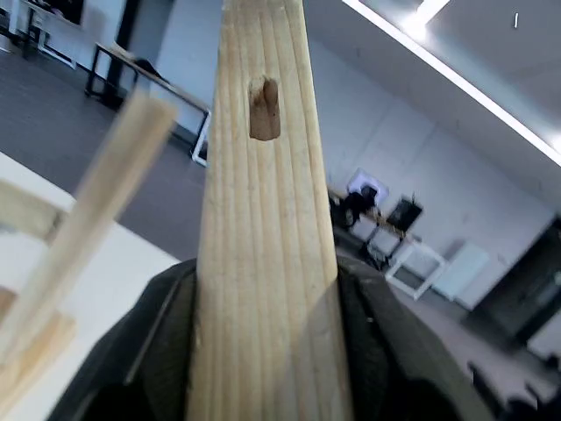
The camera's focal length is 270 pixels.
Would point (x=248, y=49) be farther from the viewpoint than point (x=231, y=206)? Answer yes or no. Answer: Yes.
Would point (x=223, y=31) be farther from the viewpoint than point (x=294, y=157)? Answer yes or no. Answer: Yes.
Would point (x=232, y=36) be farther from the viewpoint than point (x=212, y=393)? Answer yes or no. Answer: Yes.
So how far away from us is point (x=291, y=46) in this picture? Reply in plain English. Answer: Close to 11.0 centimetres.
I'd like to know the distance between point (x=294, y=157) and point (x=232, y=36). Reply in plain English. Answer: Straight line: 6.3 centimetres.
